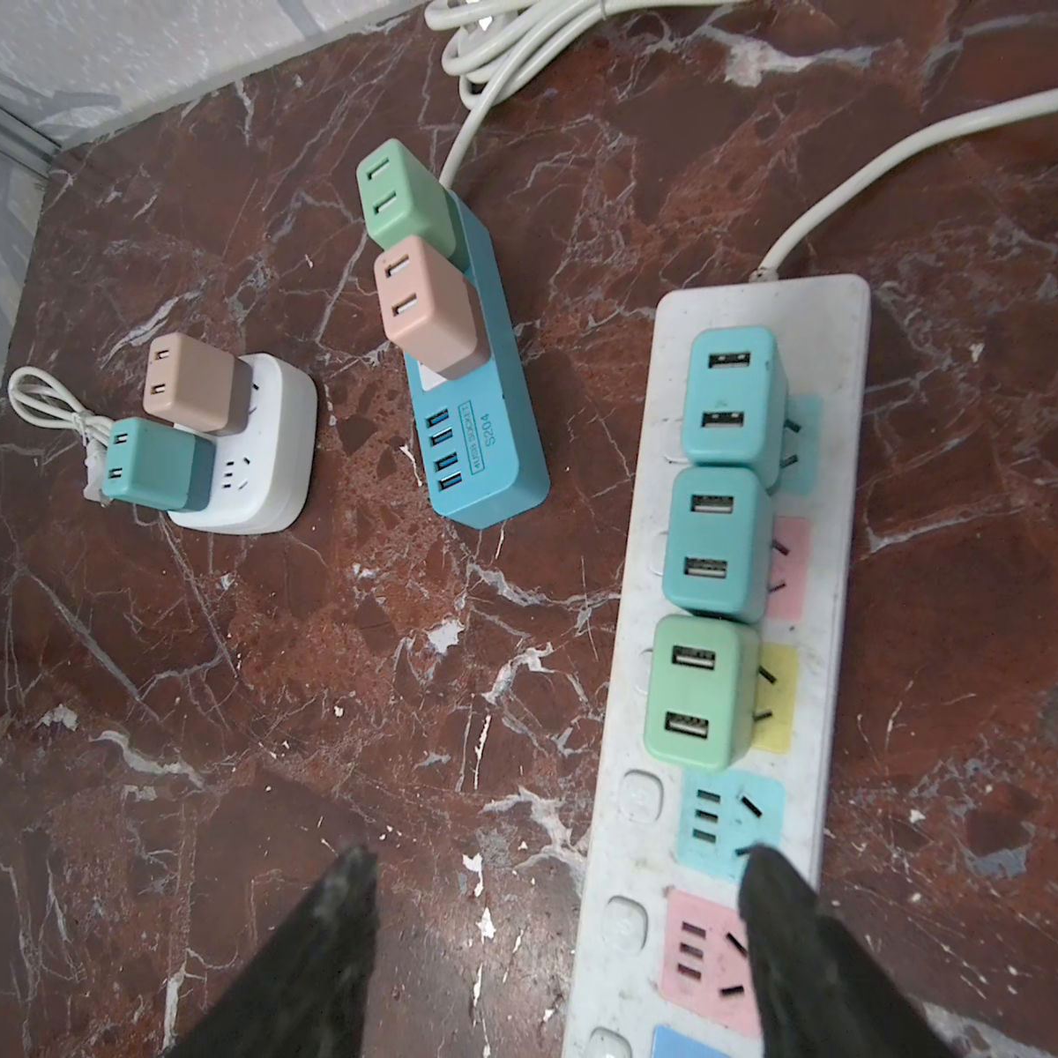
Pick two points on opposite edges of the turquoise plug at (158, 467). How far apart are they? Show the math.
Real size ≈ 4.3 cm
Edge pixels: (150, 507), (167, 427)
Size in the image = √((167 - 150)² + (507 - 427)²) = 82 px
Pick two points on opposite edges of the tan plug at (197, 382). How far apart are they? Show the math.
Real size ≈ 4.4 cm
Edge pixels: (182, 426), (210, 347)
Size in the image = √((210 - 182)² + (426 - 347)²) = 84 px
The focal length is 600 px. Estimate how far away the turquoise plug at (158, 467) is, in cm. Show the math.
Depth = focal length · real size / size in the image = 600 · 4.3 / 82 = 31.5 cm
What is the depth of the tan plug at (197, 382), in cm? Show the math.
Depth = focal length · real size / size in the image = 600 · 4.4 / 84 = 31.4 cm
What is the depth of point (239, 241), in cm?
43.5
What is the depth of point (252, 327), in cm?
41.2
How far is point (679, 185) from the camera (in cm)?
28.6
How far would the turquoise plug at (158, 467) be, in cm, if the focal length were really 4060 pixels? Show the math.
Depth = focal length · real size / size in the image = 4060 · 4.3 / 82 = 212.9 cm
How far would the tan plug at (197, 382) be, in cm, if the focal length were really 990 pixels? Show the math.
Depth = focal length · real size / size in the image = 990 · 4.4 / 84 = 51.9 cm
